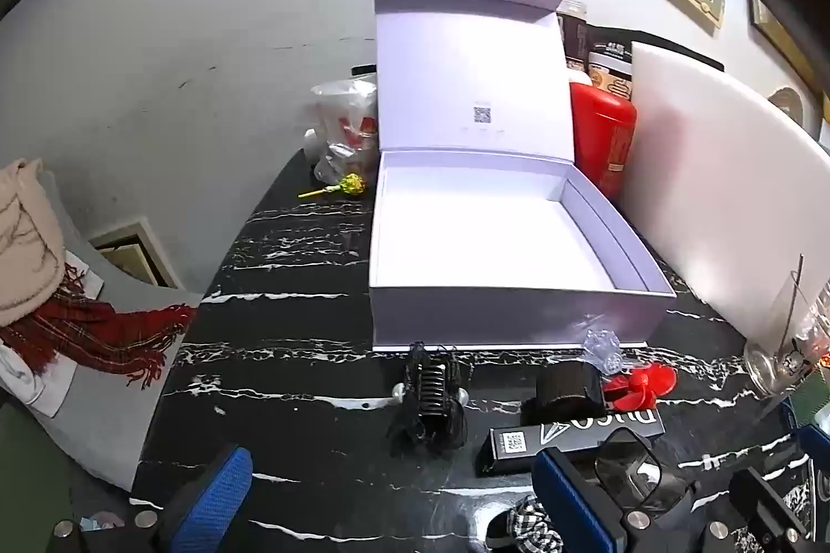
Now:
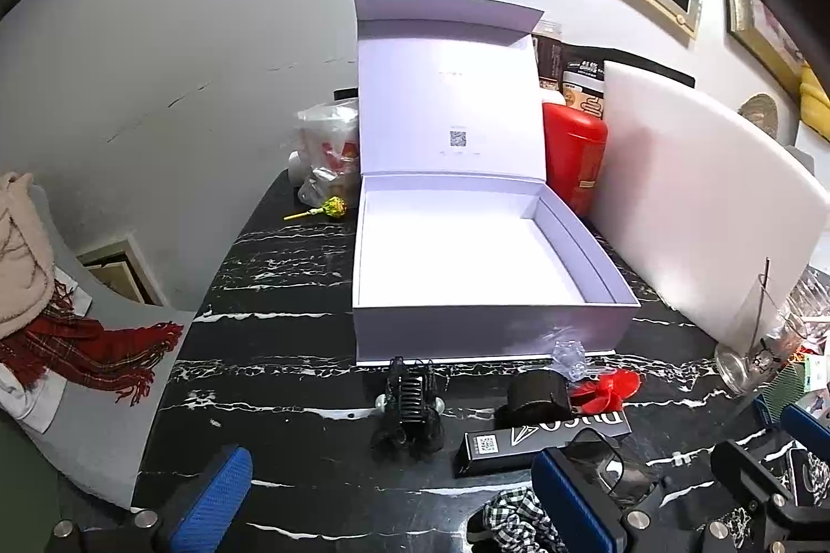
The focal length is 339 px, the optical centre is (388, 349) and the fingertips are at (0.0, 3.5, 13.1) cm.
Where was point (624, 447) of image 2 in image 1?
[656, 448]
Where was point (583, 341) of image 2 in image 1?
[617, 332]
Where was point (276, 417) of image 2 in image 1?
[285, 406]
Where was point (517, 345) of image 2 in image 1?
[546, 333]
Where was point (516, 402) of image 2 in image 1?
[545, 396]
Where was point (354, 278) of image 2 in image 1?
[371, 255]
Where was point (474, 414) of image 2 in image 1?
[499, 407]
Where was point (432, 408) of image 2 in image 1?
[455, 400]
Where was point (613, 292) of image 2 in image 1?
[646, 279]
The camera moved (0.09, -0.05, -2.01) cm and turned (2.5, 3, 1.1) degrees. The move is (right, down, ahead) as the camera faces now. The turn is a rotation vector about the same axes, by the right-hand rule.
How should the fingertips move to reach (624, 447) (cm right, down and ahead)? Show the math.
In image 1: (656, 448)
Lens distortion: too large to triangulate
Depth ≈ 19.9 cm
Right of the camera ≈ 17.5 cm
Down from the camera ≈ 7.3 cm
From the fingertips = (right, down, depth) − fingertips = (17.5, 7.3, 19.9) − (0.0, 3.5, 13.1) = (17.5, 3.8, 6.8) cm
Between the fingers? no
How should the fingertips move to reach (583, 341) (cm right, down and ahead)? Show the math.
In image 1: (617, 332)
Lens distortion: too large to triangulate
Depth ≈ 24.1 cm
Right of the camera ≈ 15.8 cm
Down from the camera ≈ -0.6 cm
From the fingertips = (right, down, depth) − fingertips = (15.8, -0.6, 24.1) − (0.0, 3.5, 13.1) = (15.8, -4.1, 11.0) cm
Between the fingers? no
